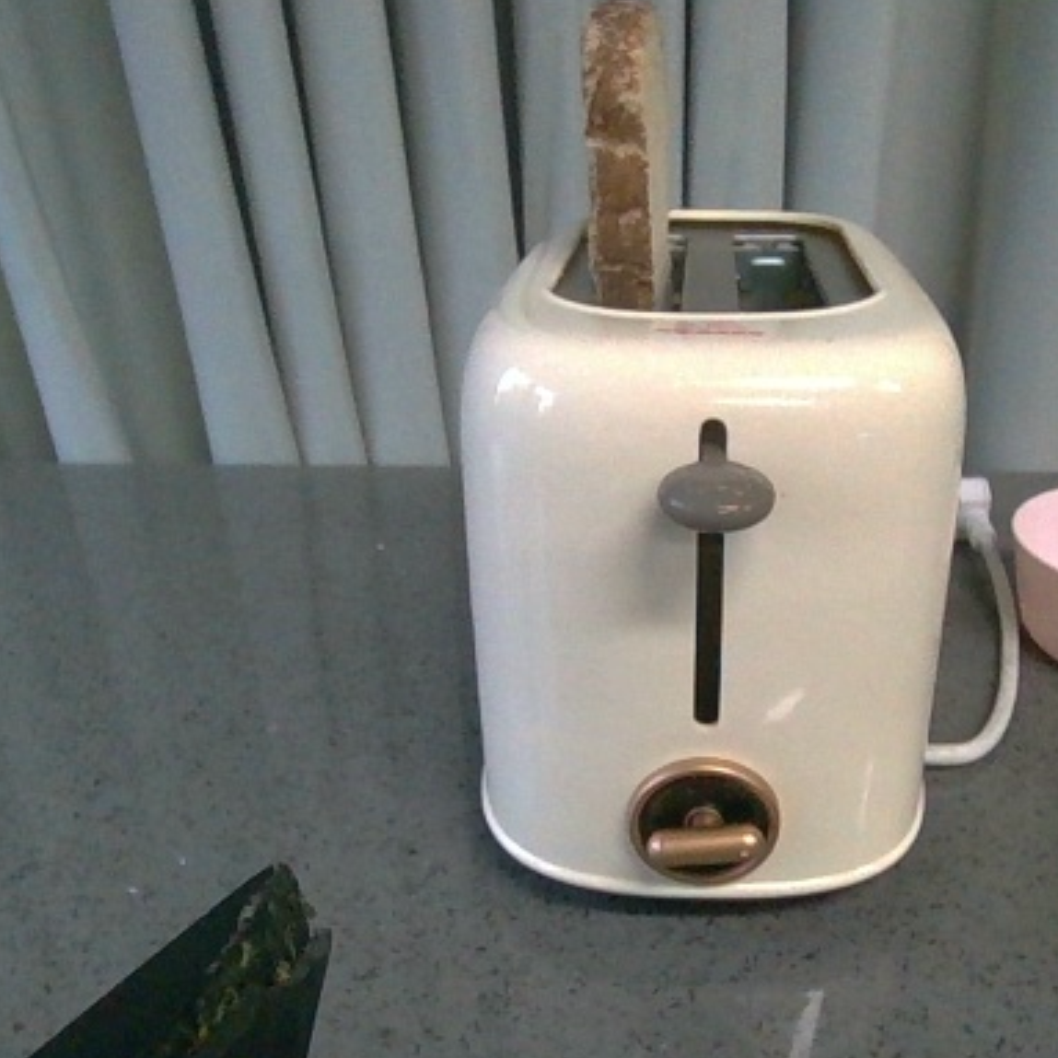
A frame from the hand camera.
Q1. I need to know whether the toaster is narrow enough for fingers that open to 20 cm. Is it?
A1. Yes.

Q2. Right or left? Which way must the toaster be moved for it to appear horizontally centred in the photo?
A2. Left.

